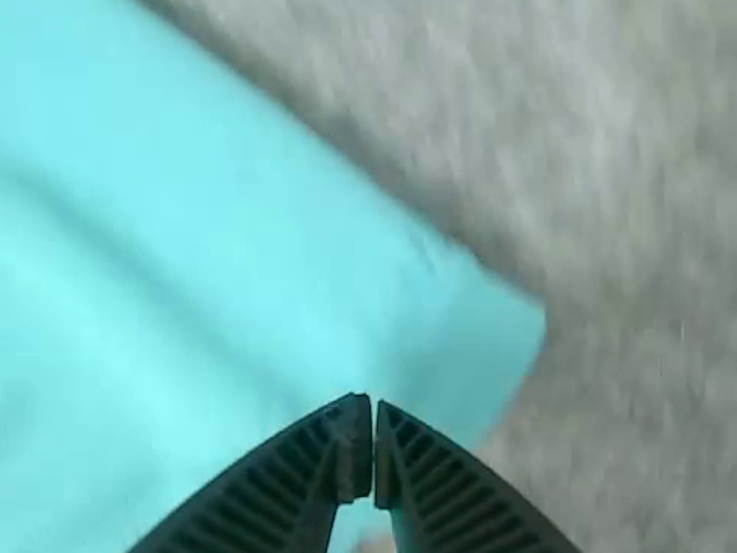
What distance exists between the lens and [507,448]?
17.3 centimetres

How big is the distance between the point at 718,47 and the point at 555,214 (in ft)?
0.18

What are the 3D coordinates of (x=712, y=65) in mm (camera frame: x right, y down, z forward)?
(82, -50, 159)

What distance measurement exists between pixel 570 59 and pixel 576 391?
0.08 metres

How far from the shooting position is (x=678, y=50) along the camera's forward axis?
15.8 cm

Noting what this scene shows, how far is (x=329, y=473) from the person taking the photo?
0.11 m

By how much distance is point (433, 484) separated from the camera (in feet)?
0.34

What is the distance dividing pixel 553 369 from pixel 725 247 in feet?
0.17

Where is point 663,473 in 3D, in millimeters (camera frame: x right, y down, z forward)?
(80, 53, 177)

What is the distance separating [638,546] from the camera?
180 mm

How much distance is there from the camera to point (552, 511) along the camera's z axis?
0.18 m

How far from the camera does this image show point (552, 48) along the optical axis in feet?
0.51

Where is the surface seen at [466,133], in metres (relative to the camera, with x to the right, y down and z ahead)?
(0.023, -0.033, 0.158)

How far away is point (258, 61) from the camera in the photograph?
15.2 cm

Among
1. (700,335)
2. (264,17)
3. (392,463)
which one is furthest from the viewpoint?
(700,335)

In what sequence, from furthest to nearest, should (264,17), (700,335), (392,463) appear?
1. (700,335)
2. (264,17)
3. (392,463)

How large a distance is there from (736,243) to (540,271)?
0.169 feet

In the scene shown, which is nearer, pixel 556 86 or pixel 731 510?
pixel 556 86

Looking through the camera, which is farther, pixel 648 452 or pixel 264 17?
pixel 648 452

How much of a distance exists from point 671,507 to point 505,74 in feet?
0.40

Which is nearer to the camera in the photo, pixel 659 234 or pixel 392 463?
pixel 392 463

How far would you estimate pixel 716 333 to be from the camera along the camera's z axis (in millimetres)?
172
